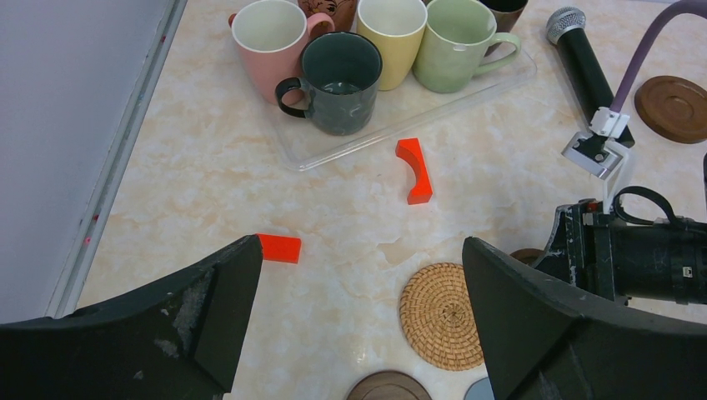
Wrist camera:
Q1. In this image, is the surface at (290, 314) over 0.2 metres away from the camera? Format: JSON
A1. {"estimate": true}

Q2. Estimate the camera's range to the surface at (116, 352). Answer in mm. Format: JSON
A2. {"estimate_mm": 62}

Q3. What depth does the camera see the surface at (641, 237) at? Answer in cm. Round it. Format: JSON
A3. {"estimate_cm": 26}

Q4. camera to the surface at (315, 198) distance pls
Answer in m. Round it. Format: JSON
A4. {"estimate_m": 0.42}

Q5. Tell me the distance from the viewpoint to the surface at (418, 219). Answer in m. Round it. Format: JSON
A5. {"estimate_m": 0.42}

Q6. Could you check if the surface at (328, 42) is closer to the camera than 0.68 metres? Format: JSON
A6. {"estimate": true}

